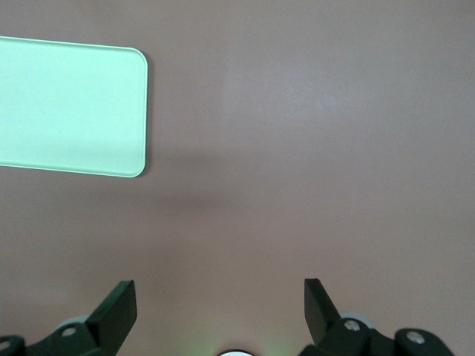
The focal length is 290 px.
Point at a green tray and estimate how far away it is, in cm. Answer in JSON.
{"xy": [70, 104], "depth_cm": 60.3}
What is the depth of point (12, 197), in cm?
65.0
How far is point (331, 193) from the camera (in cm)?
62.0
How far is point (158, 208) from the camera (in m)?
0.643
